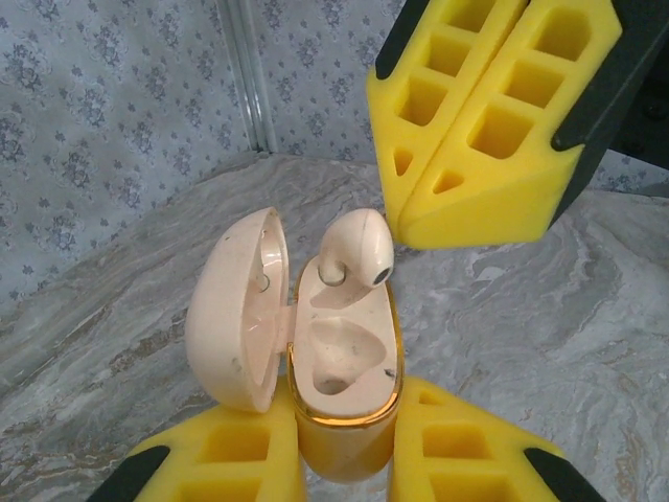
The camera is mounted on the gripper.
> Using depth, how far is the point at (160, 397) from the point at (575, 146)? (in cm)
Roughly 36.9cm.
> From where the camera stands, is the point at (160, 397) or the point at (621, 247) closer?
The point at (160, 397).
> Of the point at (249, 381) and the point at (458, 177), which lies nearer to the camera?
The point at (249, 381).
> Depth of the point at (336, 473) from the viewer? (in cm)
Roughly 7.6cm.
